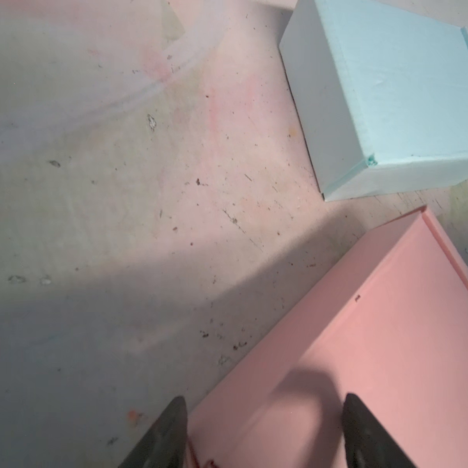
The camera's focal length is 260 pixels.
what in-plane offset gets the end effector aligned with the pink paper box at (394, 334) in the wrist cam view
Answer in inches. 2.3 in to the right, then 0.3 in up.
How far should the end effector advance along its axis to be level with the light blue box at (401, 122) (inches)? 4.1 in.
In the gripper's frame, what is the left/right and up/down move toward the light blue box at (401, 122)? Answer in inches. 3.2 in to the right, then 3.3 in up.
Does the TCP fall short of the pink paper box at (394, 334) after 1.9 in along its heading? No.
